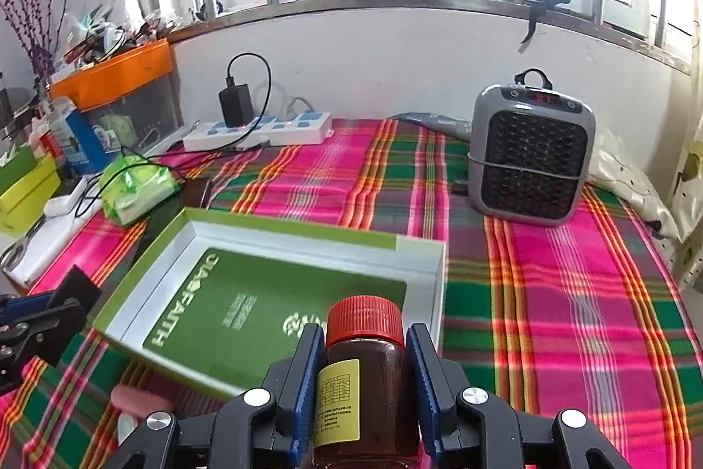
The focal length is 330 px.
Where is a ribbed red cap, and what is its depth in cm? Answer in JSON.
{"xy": [362, 315], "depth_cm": 10.5}
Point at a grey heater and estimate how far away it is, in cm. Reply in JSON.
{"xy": [532, 137], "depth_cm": 24.2}
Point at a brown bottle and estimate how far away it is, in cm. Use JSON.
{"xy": [365, 429], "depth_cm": 7.7}
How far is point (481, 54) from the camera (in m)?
0.426
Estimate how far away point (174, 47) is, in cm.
51.4
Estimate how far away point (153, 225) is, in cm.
32.7
